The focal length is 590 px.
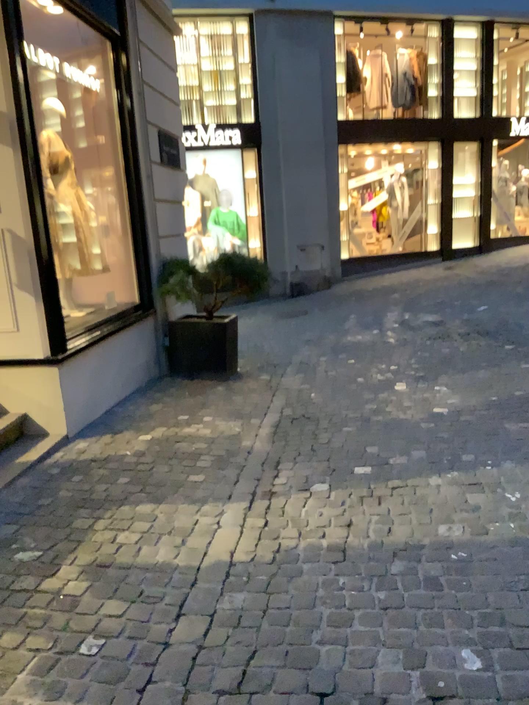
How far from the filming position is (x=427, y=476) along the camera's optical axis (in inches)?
122

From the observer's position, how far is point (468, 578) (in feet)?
7.11

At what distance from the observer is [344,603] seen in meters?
2.12

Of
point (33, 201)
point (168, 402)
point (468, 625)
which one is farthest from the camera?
point (168, 402)

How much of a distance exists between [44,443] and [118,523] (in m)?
1.38

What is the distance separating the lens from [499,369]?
4.95 meters

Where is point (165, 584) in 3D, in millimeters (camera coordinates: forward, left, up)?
(2355, 393, -958)

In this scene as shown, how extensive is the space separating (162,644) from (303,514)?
3.39 feet

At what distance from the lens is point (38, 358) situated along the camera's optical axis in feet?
13.3

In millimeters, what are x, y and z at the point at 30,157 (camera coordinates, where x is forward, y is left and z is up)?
(3820, 1514, 1221)

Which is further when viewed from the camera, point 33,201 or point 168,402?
point 168,402

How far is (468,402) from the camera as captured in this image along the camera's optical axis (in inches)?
167

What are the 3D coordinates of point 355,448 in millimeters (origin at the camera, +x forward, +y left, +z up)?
(3662, -574, -649)

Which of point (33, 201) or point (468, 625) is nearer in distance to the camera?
point (468, 625)

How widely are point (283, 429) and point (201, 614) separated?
6.90 ft

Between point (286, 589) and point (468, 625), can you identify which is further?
point (286, 589)

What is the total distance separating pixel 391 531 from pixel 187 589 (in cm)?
92

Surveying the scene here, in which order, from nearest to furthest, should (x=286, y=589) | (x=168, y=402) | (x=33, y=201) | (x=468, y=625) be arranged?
1. (x=468, y=625)
2. (x=286, y=589)
3. (x=33, y=201)
4. (x=168, y=402)

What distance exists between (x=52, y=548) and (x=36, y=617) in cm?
50

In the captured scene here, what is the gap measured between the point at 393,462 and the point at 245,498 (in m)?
0.89

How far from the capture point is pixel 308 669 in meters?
1.82

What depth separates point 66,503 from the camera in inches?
121

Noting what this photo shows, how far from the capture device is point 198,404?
15.9 feet
